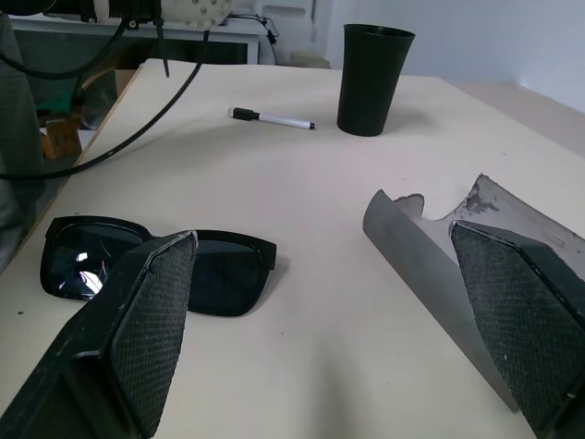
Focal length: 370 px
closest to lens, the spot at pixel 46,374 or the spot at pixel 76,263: The spot at pixel 46,374.
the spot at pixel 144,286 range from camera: 7 centimetres.
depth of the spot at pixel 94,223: 23 centimetres.
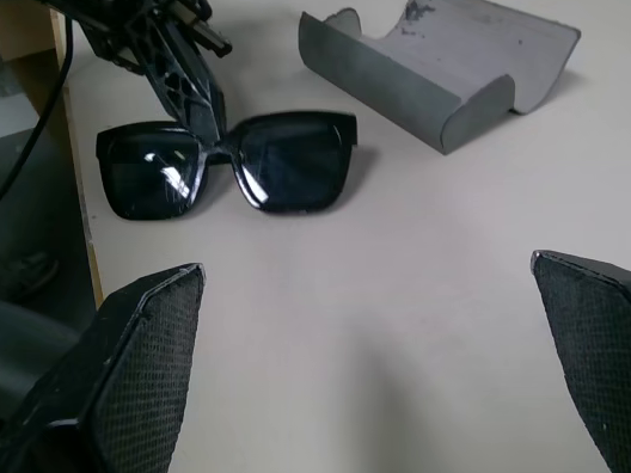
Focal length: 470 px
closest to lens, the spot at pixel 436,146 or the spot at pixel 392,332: The spot at pixel 392,332.
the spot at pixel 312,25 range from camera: 32 centimetres.
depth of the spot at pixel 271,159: 25 centimetres.
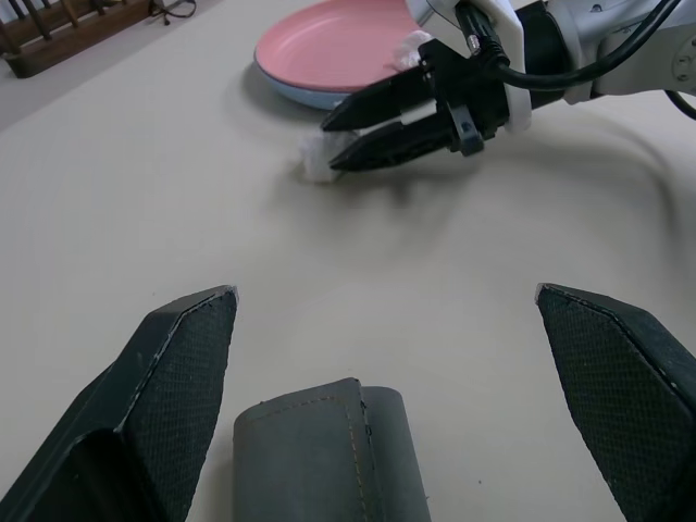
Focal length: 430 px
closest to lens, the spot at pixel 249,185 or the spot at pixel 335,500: The spot at pixel 335,500.
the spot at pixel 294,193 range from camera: 28 centimetres.
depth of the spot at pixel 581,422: 8 centimetres.
